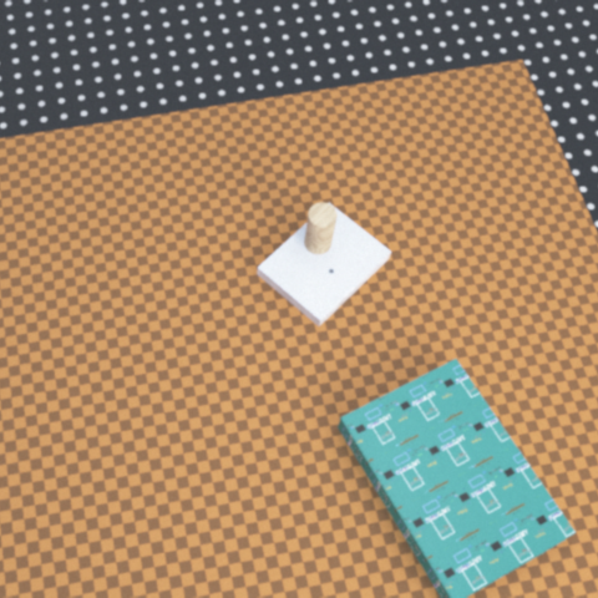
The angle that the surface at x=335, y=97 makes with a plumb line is 90 degrees.
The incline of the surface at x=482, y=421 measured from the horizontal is 0 degrees.
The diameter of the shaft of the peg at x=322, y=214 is 3.3 centimeters.
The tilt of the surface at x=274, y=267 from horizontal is 0 degrees.
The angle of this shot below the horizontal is 63 degrees.
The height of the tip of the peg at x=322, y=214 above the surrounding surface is 6.3 centimeters.
